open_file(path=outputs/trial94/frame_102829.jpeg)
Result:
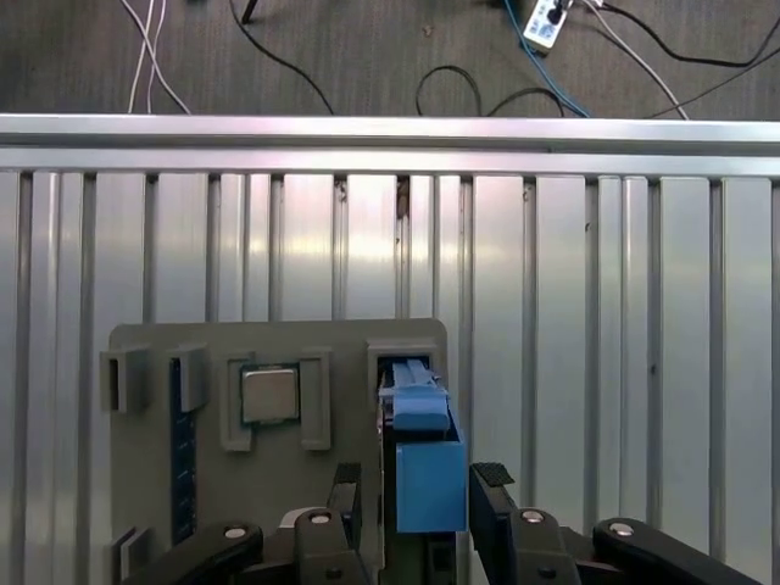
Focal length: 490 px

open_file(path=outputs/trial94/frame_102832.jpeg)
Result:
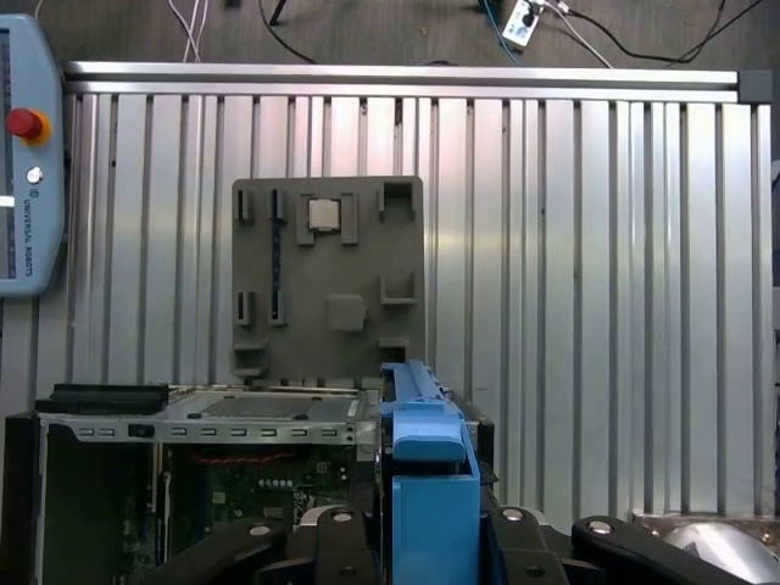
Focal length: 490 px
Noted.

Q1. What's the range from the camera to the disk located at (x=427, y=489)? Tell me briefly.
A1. About 11.6 centimetres from the camera.

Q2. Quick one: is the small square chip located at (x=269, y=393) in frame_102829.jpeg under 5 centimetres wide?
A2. yes

